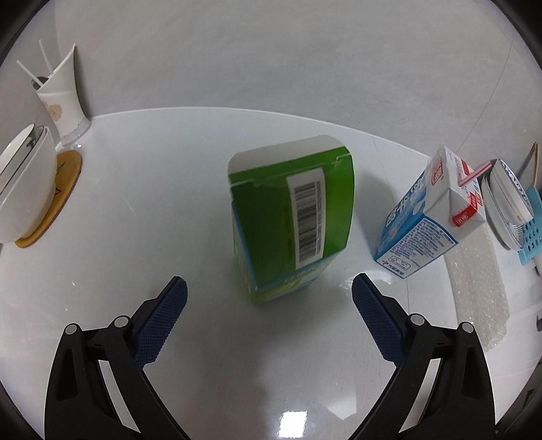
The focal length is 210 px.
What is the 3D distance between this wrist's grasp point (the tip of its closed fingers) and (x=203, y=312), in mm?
59

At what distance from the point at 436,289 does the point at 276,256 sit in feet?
0.676

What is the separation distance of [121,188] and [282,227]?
21.5 cm

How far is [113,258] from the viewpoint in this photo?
5.95 inches

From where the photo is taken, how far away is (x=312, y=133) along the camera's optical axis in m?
0.266

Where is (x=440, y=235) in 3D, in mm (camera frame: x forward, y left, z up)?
(110, -122, -9)

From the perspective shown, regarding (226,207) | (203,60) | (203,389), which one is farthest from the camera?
(203,60)

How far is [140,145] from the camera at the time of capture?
9.06 inches

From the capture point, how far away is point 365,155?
255mm

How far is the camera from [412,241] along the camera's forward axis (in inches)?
5.20

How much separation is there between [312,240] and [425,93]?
31.3cm

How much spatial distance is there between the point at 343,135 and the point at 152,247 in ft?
0.929

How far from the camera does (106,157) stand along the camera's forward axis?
21.7 cm

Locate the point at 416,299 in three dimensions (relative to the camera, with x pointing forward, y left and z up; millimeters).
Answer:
(156, -144, -75)

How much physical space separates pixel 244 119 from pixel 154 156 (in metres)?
0.134

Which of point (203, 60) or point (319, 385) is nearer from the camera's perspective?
point (319, 385)

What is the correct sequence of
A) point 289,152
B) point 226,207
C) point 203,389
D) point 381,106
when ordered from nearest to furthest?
point 289,152, point 203,389, point 226,207, point 381,106

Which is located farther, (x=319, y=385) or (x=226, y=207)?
(x=226, y=207)

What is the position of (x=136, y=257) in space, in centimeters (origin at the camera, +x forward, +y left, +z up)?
(15.5, 11.7, -3.0)

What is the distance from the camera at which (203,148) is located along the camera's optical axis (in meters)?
0.231

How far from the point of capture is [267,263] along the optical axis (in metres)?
0.076

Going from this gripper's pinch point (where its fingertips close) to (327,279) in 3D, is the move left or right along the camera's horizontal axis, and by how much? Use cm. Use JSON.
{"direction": "right", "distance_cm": 4.8}

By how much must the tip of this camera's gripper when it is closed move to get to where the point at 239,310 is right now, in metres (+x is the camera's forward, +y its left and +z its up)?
(0.014, 0.022, -0.030)

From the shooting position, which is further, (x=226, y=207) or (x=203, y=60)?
(x=203, y=60)

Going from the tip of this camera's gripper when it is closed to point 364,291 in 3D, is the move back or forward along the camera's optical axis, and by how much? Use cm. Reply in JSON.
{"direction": "back", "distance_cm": 3.6}

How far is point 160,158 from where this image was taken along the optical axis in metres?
0.218

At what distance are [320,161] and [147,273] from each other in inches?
6.23
